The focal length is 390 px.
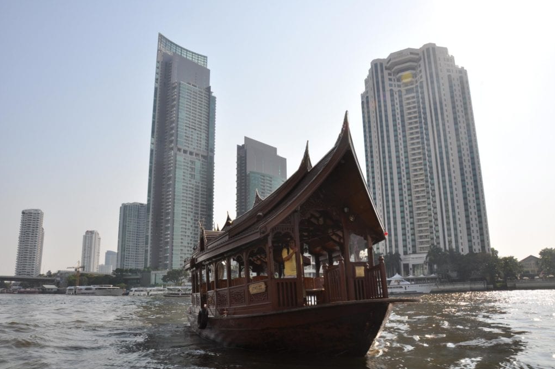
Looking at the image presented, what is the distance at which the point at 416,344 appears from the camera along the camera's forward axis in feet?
34.8

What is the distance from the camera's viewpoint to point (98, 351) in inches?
441

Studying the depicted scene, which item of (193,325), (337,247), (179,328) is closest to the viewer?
(337,247)

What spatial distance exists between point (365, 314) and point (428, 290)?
60.2 meters

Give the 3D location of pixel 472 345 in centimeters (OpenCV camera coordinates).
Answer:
(510, 421, 1018)

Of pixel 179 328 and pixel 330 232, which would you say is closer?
pixel 330 232

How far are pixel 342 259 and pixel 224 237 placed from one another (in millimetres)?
3904

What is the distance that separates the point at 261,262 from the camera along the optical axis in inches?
598

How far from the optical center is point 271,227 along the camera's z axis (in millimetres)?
8303

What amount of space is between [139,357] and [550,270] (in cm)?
7131

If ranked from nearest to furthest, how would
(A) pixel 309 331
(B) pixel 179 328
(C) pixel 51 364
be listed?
(A) pixel 309 331 < (C) pixel 51 364 < (B) pixel 179 328

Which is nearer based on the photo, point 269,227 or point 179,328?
point 269,227

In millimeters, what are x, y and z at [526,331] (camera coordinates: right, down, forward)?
(8230, 4860, 12893)

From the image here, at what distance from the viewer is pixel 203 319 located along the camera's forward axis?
1142 cm

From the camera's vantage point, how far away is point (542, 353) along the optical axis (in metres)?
9.01

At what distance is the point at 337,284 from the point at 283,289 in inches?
48.2

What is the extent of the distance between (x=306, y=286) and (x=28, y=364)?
7097 millimetres

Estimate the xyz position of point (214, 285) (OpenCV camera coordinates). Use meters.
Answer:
(-1.81, 2.94, 11.31)

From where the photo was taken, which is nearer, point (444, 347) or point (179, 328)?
point (444, 347)

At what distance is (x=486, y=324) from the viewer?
15.3m

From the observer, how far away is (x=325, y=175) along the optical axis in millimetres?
8505

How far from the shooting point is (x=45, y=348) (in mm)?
11780

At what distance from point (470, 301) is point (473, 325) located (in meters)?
21.6
